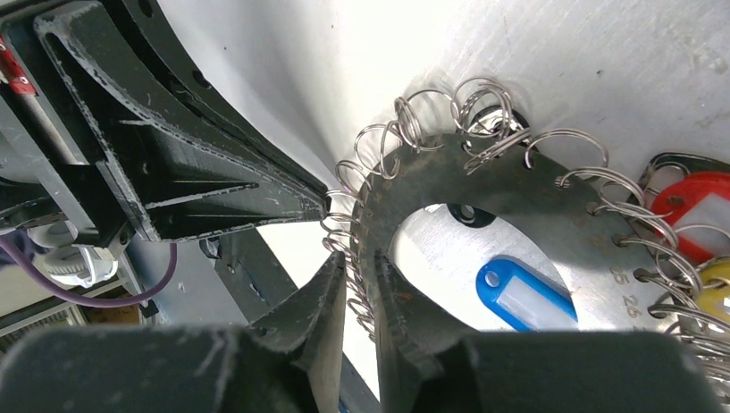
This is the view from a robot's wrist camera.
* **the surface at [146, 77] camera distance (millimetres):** 141
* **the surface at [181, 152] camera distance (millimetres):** 158
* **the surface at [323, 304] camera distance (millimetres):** 90
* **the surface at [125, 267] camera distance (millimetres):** 630
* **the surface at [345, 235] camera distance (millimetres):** 209
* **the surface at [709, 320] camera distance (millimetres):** 93
